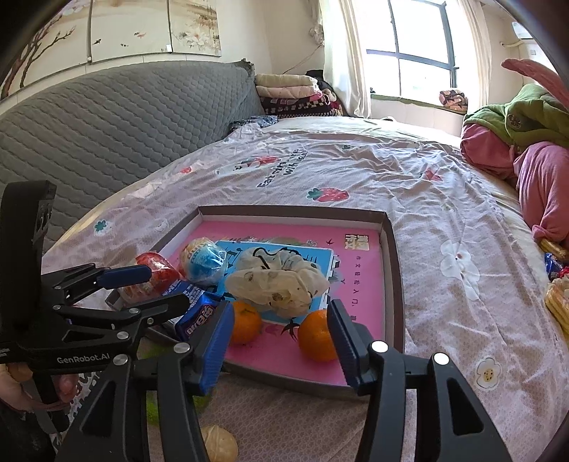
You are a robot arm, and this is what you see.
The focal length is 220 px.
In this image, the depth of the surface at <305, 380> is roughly 4.5 in.
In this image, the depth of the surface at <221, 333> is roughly 3.7 in.
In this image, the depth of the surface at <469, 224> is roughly 10.4 in.
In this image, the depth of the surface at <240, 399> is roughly 5.3 in.
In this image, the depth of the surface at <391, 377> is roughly 2.2 in.
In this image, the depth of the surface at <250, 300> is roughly 6.9 in.
